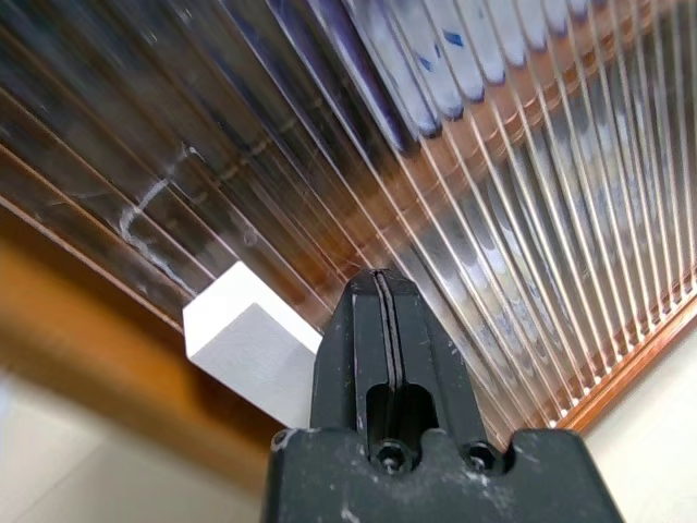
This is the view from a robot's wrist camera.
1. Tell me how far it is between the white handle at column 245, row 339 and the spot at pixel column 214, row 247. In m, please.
0.031 m
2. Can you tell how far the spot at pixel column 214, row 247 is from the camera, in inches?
4.2 in
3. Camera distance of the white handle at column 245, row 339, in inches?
3.4 in
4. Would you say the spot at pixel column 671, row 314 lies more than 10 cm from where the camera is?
yes
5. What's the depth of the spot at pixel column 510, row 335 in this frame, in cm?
17.5 cm
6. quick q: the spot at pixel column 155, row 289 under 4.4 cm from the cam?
no
